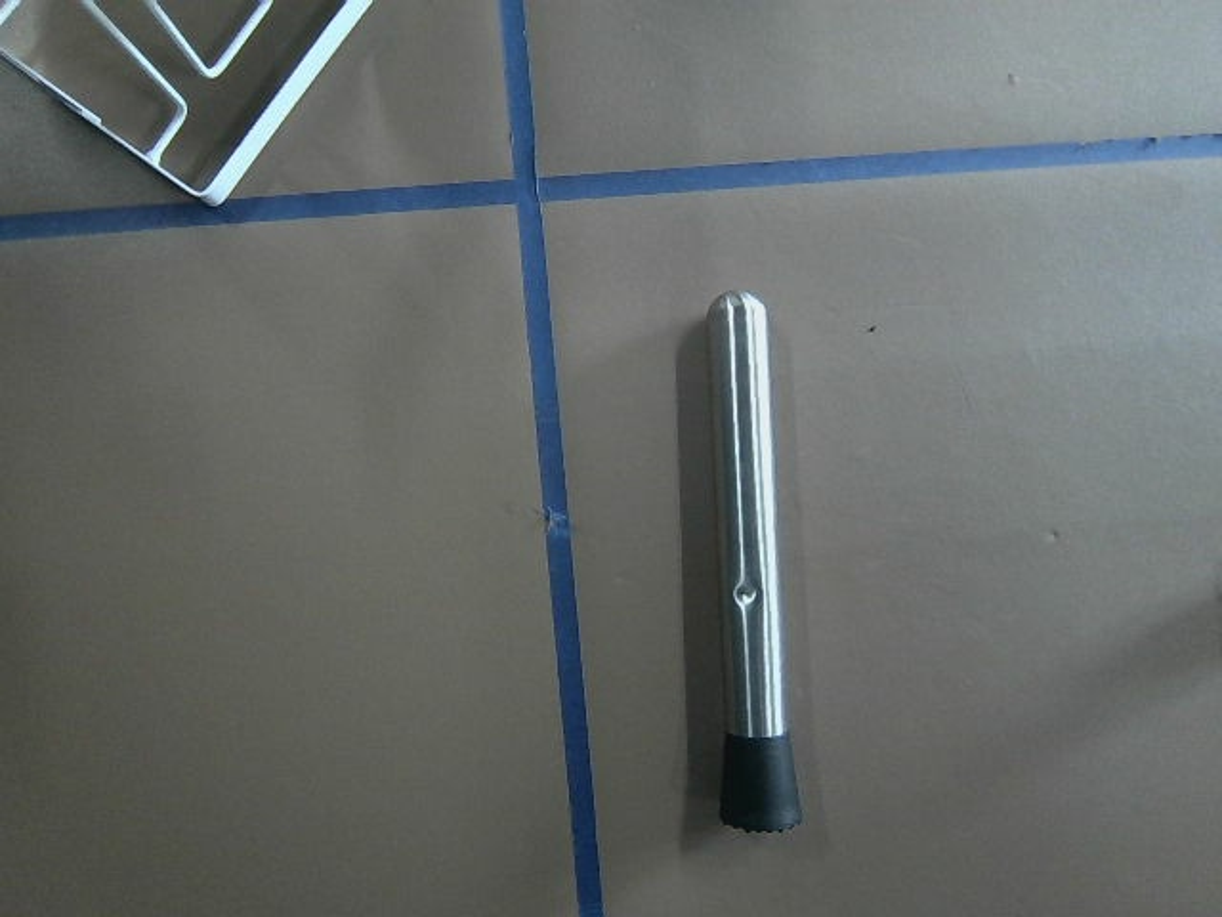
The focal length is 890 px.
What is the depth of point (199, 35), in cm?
34.7
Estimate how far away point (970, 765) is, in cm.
36.8
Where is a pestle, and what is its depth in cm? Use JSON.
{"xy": [751, 572], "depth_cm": 34.4}
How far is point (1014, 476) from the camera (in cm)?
37.0
